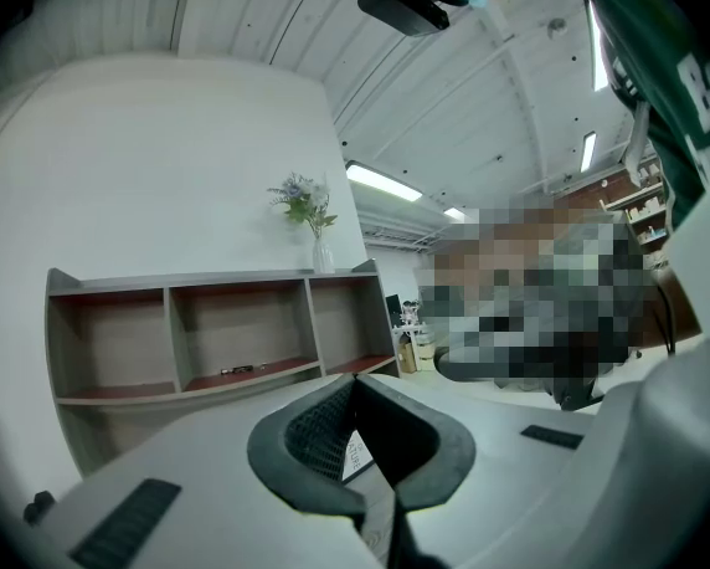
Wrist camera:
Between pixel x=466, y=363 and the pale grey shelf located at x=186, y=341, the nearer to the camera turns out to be pixel x=466, y=363.
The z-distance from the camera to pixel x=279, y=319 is 0.55 m.
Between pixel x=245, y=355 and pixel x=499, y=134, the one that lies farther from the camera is pixel x=499, y=134.
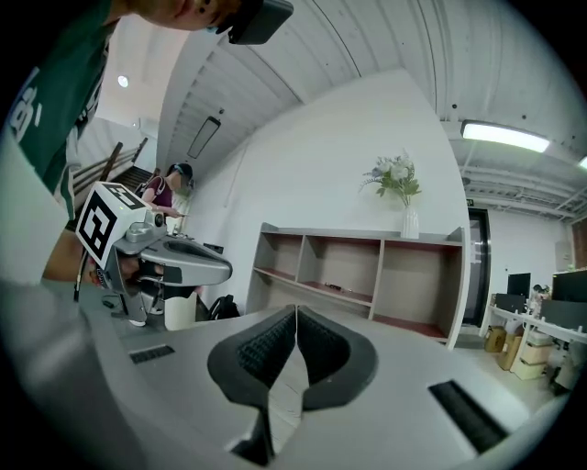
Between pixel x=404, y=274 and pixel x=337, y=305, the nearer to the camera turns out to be pixel x=404, y=274.
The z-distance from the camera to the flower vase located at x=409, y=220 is 0.41 m.
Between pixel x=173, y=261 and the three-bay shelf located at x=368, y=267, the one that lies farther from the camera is the three-bay shelf located at x=368, y=267.
